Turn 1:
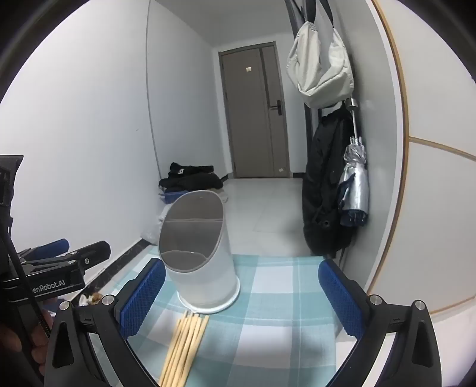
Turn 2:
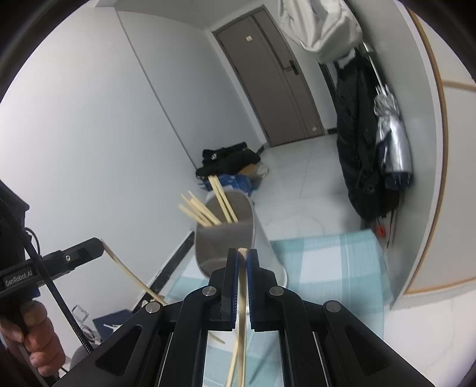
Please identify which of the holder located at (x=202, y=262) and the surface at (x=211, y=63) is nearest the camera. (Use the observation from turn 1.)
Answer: The holder located at (x=202, y=262)
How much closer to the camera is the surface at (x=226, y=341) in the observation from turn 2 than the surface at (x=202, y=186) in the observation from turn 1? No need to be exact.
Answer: 121 centimetres
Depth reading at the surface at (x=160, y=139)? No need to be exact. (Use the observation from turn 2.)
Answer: 119 centimetres
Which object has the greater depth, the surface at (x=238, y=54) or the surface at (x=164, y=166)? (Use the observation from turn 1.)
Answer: The surface at (x=238, y=54)
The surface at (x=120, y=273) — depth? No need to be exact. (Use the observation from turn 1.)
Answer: 94 centimetres
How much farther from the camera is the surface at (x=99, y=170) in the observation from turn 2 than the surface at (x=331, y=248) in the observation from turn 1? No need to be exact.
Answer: 28 centimetres
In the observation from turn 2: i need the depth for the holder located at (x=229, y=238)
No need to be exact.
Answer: 27 centimetres
